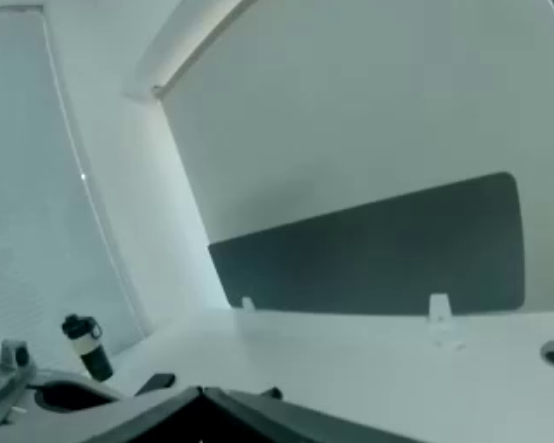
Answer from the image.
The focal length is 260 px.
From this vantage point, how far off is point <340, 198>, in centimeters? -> 71.2 centimeters from the camera.
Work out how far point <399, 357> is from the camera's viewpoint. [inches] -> Looks like 16.1 inches.
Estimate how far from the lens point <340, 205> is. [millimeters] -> 717 millimeters from the camera.
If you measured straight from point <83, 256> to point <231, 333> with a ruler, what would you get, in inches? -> Somewhere around 21.4 inches.
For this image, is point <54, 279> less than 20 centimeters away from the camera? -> no
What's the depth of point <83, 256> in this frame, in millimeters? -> Its depth is about 691 millimeters.
